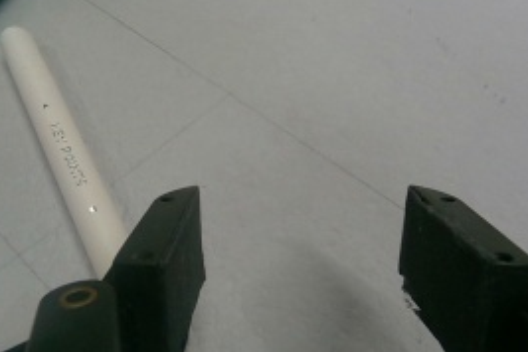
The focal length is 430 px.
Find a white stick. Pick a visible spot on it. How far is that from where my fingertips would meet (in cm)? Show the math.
Where the fingertips would meet: at (298, 220), depth ≈ 11.2 cm
White stick: at (58, 145), depth ≈ 13.8 cm
Ahead = object depth - fingertip depth = 13.8 - 11.2 = 2.6 cm
Right of the fingertips ≈ -7.5 cm
Down from the fingertips ≈ -2.3 cm
Total distance = √(ahead² + right² + down²) = √(2.6² + (-7.5)² + (-2.3)²) = 8.3 cm
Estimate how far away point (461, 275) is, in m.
0.07
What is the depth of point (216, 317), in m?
0.12
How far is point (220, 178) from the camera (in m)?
0.15
